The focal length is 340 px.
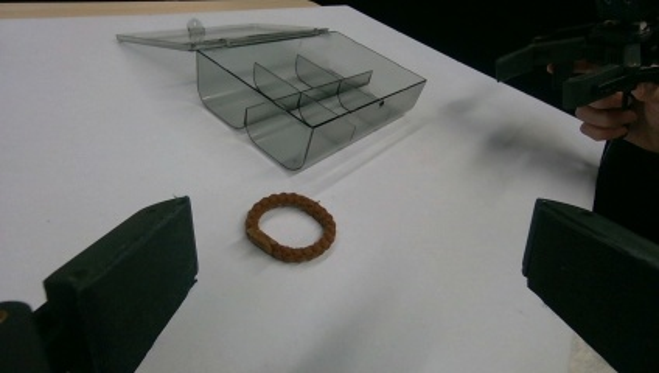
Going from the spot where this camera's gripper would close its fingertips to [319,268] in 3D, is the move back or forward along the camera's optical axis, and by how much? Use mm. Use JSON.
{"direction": "forward", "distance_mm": 87}

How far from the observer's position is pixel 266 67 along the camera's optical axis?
330 mm

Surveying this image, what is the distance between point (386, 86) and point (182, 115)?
0.213 metres

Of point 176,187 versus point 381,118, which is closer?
point 176,187

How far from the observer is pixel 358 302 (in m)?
0.191

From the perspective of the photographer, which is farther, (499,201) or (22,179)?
(499,201)

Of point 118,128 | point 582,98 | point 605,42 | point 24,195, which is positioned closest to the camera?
point 24,195

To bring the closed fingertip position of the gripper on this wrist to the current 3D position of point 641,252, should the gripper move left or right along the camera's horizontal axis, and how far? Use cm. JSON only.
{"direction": "right", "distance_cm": 4.7}

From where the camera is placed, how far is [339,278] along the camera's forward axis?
19.9 centimetres

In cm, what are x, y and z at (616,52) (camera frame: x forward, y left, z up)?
(27.9, -23.9, 11.2)

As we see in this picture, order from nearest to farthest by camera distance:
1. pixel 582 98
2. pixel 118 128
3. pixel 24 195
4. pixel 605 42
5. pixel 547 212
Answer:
pixel 547 212
pixel 24 195
pixel 118 128
pixel 582 98
pixel 605 42

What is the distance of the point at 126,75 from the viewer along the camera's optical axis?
28.9 cm

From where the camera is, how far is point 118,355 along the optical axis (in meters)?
0.060

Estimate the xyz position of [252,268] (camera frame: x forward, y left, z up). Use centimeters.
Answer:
(18.9, 4.3, -4.6)

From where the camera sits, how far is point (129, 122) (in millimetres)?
248

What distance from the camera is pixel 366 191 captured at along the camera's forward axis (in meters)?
0.261

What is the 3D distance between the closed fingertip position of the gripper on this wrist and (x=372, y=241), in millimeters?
118

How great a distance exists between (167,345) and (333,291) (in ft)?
0.284

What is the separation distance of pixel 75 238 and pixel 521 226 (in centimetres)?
31.2

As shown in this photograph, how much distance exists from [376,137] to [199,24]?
0.256 metres

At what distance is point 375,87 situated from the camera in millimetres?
380

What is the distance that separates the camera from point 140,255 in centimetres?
6.5

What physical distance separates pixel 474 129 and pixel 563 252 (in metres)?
0.350

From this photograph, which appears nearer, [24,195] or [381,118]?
[24,195]

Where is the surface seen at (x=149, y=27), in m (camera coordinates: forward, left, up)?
(0.367, 0.197, 0.175)

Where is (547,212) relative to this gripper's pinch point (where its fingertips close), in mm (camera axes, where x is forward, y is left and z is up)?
(-35, -42, 1)

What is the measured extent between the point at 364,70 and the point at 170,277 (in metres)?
0.348
